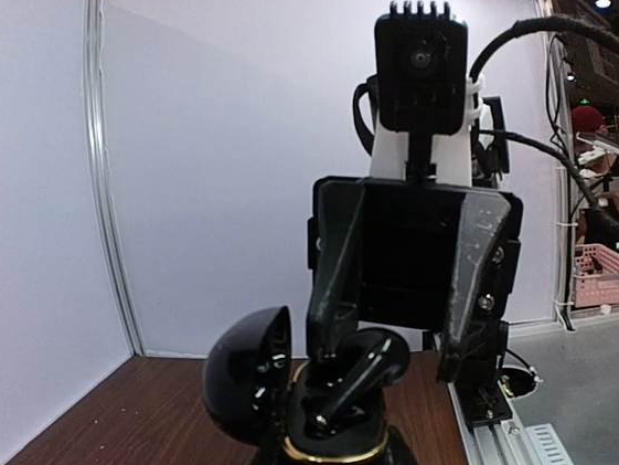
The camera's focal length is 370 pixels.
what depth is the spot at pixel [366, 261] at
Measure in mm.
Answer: 170 mm
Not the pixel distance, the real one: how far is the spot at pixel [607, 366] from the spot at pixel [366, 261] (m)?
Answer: 0.599 m
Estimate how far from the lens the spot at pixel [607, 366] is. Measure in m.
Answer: 0.462 m
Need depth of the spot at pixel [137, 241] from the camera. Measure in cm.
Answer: 82.6 cm
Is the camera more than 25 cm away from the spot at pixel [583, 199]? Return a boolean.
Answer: true
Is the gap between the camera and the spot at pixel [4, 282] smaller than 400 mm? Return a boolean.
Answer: false
